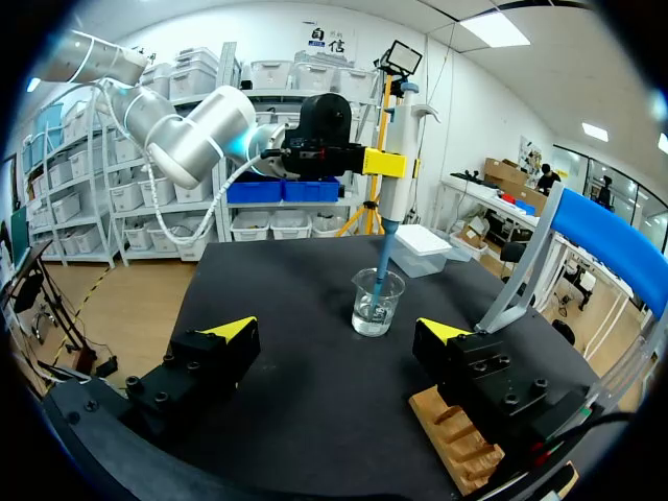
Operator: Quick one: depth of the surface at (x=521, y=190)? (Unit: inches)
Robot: about 84.9 inches
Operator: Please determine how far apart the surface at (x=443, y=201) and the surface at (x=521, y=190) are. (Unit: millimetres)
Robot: about 1216 millimetres
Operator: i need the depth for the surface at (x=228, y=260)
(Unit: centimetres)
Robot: about 43.4 centimetres
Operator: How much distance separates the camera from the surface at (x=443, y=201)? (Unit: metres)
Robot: about 2.650 metres
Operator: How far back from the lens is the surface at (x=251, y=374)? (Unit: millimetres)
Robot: about 217 millimetres
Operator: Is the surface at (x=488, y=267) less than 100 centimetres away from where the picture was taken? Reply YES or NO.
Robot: NO
